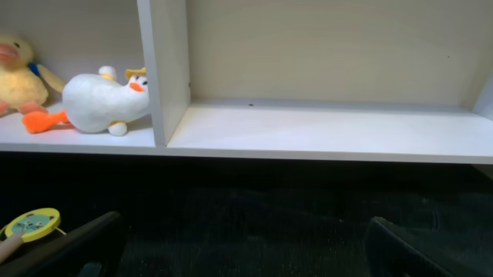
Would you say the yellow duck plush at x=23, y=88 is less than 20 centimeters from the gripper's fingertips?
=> no
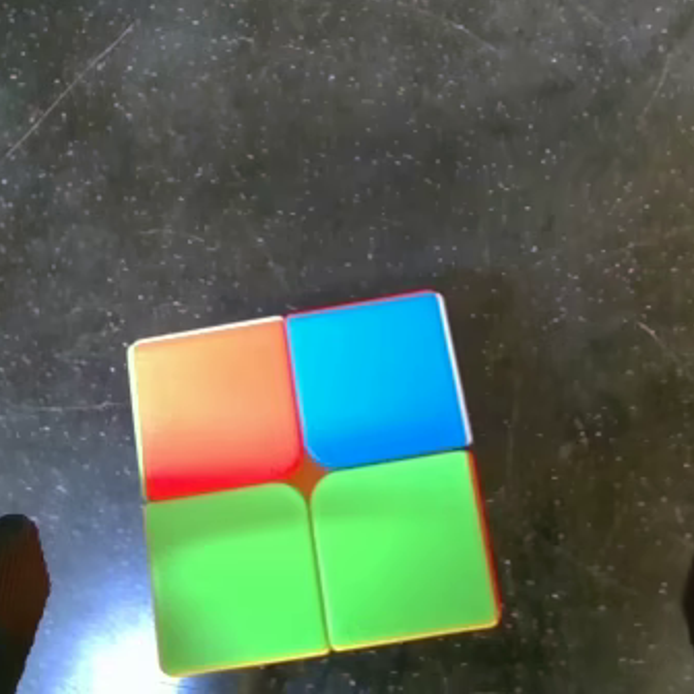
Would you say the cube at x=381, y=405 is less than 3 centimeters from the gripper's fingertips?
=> yes
